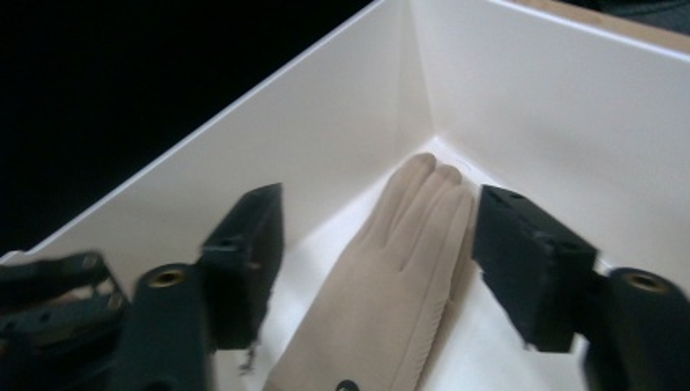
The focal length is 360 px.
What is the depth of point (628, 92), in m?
0.143
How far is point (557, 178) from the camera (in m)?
0.215
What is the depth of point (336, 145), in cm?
26.3
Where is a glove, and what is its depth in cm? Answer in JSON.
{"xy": [399, 276], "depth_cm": 22.3}
